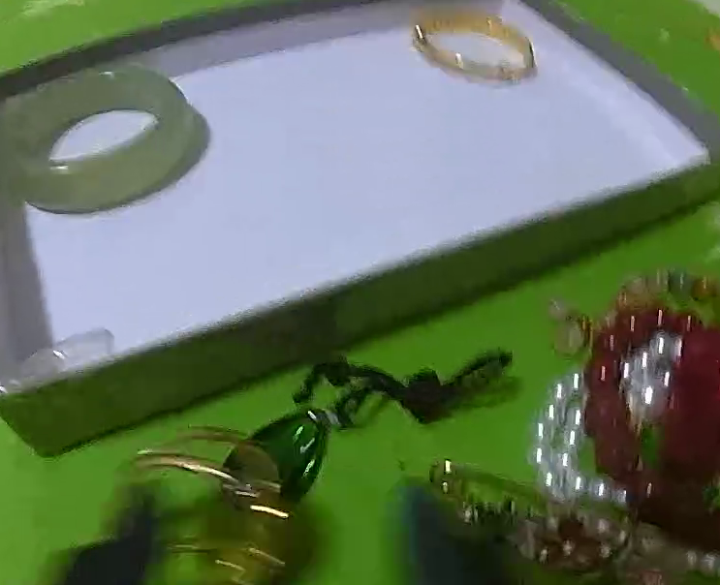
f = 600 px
Question: Give me the depth of the spot at pixel [587, 448].
Answer: 15.3cm.

Question: closer one? the spot at pixel [356, 225] / the spot at pixel [307, 122]
Answer: The spot at pixel [356, 225].

Question: the spot at pixel [613, 170] or the spot at pixel [442, 236] nearer to camera
Answer: The spot at pixel [442, 236].

Question: i need the depth for the spot at pixel [10, 133]
Answer: 20.9cm.

